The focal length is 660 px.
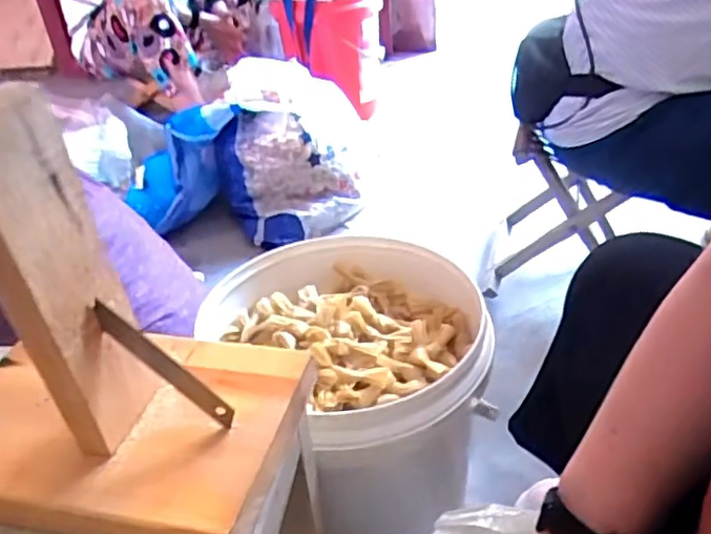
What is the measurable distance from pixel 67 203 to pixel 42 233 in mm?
23

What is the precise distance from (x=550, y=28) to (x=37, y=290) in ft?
2.952

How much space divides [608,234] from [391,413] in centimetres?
72.1

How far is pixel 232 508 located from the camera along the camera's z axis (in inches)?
13.39

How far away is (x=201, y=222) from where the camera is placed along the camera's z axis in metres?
1.435

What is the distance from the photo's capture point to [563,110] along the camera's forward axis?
3.063 feet

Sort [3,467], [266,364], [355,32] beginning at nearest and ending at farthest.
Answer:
[3,467] → [266,364] → [355,32]

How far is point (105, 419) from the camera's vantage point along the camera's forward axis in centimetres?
36.7

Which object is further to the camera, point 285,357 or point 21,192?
point 285,357

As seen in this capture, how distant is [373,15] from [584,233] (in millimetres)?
1050

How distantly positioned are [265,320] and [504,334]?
1.960 feet

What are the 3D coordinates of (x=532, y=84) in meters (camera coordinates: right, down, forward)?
(0.279, -0.283, 1.032)

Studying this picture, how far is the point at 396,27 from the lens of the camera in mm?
2581

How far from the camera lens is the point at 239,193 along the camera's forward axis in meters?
1.468

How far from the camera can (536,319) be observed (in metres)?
1.195

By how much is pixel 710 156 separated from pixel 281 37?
4.489 ft

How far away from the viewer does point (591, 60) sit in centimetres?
92.1

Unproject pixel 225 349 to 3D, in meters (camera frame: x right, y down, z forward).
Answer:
(-0.086, 0.056, 0.448)

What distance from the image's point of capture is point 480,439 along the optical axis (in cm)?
96.0

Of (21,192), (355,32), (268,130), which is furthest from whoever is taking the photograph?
(355,32)

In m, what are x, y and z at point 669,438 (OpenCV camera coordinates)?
(0.185, 0.101, 0.372)

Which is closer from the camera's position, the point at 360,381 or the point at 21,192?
the point at 21,192

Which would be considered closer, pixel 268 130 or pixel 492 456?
pixel 492 456
